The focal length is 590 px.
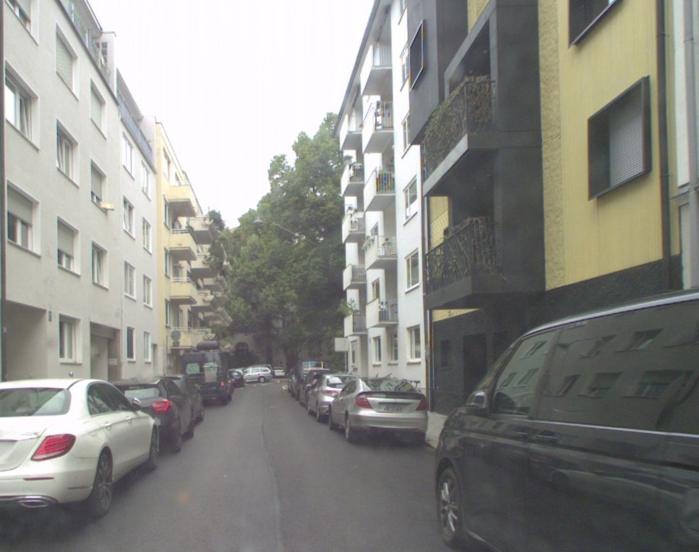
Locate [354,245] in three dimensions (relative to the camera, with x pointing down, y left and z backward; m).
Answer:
(-1.67, 0.00, -36.30)

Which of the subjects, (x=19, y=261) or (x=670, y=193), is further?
(x=19, y=261)

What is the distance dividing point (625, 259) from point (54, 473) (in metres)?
9.02

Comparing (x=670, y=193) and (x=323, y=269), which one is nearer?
(x=670, y=193)

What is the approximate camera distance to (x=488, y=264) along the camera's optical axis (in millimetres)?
12736

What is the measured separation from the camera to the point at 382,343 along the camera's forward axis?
92.1 feet

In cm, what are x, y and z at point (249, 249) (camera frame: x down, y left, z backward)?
(-308, 1255, -7146)

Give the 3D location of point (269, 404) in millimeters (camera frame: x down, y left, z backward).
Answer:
(5333, 3422, -24083)

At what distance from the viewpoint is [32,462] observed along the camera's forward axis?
477cm

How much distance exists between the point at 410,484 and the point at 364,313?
77.8ft

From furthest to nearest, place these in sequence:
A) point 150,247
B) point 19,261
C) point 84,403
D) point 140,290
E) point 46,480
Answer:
point 150,247 > point 140,290 > point 19,261 > point 84,403 > point 46,480

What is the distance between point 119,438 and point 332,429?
30.9 ft

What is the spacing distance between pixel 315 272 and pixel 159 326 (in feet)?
45.1

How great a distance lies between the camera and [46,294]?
49.0 ft

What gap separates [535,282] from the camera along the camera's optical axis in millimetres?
12688

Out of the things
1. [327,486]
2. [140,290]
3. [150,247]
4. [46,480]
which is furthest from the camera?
[150,247]

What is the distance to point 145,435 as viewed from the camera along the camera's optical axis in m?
7.77

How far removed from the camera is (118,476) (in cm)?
636

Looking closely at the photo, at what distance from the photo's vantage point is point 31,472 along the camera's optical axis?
4.70 m

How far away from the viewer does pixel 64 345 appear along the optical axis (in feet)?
55.1

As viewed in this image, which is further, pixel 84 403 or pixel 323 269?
pixel 323 269

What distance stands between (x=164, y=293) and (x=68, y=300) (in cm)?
1484

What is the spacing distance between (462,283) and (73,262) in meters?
12.4
